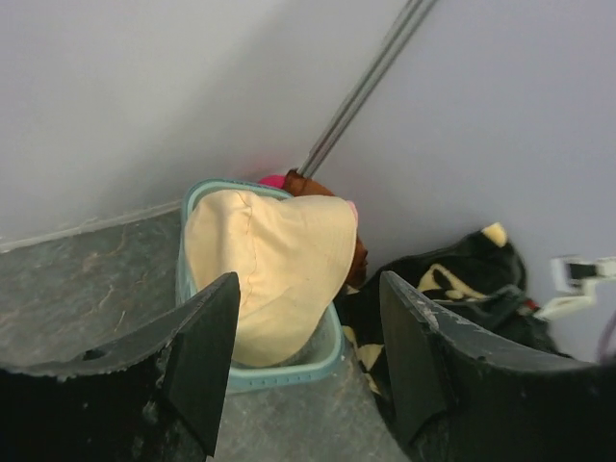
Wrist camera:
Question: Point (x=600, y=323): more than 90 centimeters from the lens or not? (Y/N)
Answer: N

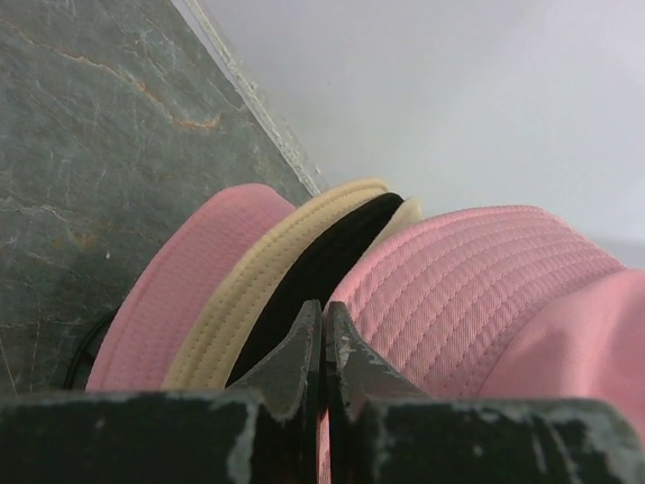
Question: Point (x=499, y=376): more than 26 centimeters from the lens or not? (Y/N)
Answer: N

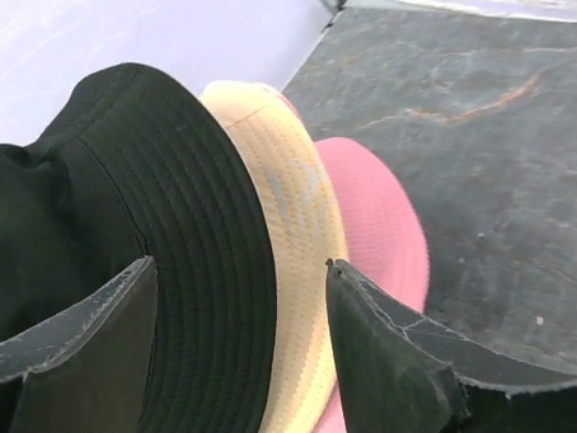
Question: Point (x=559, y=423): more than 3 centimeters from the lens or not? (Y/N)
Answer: Y

